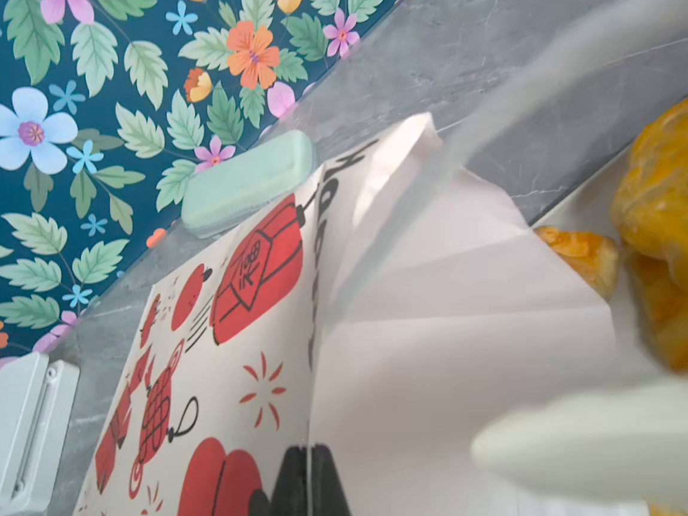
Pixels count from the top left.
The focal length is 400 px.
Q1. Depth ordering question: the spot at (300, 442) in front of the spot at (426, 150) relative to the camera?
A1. yep

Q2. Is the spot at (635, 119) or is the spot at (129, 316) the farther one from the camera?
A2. the spot at (129, 316)

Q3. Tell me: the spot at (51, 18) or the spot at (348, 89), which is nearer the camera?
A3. the spot at (51, 18)

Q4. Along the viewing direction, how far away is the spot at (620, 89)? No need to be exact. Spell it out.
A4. fourteen inches

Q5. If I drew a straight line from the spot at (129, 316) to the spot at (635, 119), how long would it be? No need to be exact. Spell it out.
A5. twenty-one inches

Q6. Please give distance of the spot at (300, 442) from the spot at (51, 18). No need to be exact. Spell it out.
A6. nineteen inches

